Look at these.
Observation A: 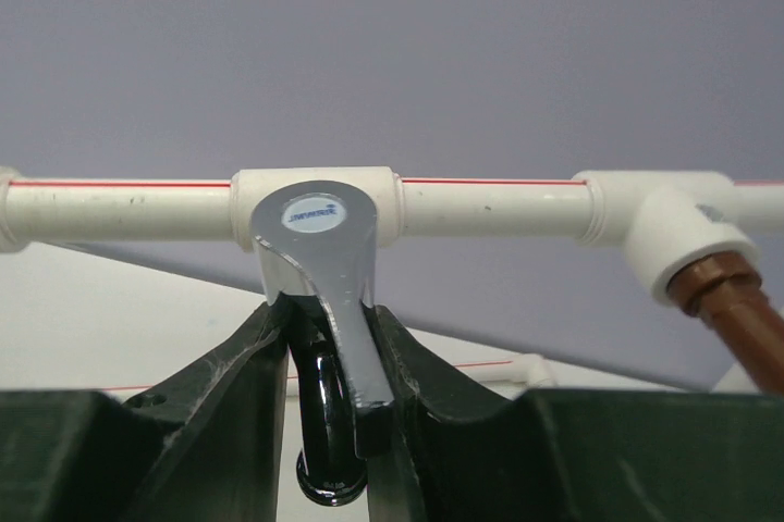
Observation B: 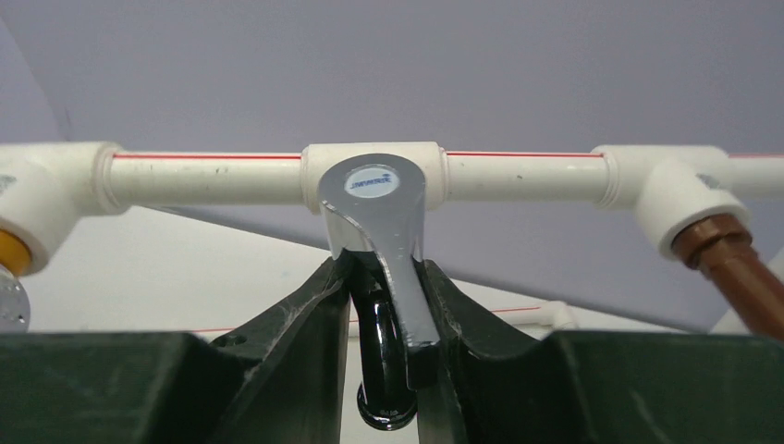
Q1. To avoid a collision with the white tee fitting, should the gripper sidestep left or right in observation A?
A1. left

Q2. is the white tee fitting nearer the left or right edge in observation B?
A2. right

